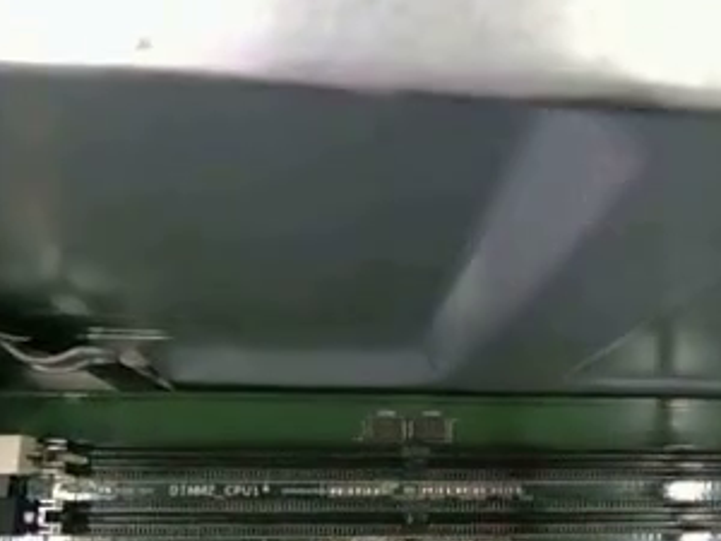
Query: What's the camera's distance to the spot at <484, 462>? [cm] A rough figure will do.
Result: ~18cm
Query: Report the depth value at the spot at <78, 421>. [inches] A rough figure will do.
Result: ~7in
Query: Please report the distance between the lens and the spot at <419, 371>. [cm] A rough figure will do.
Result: ~17cm
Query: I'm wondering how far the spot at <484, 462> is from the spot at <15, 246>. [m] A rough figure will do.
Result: ~0.10m
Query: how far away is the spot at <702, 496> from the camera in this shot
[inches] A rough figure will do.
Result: ~7in
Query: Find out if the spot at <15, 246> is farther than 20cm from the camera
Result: no
